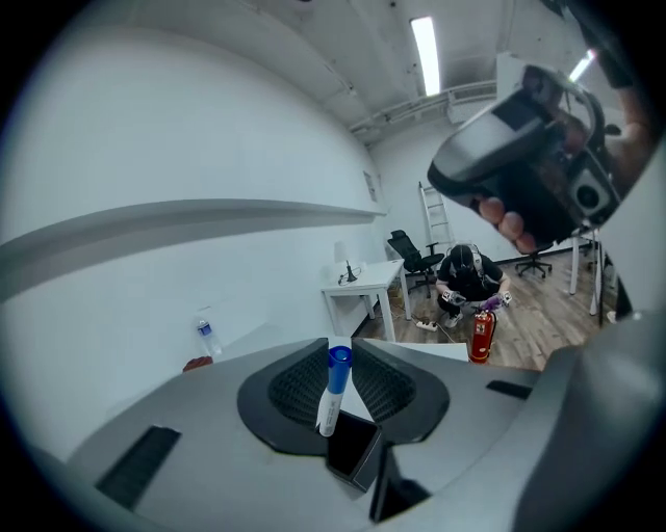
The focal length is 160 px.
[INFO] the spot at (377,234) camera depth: 276.1 centimeters
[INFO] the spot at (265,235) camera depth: 96.1 centimeters
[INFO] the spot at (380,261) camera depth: 266.5 centimeters
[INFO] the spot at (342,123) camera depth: 208.0 centimeters
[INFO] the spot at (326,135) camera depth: 153.7 centimeters
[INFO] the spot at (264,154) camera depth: 82.9 centimeters
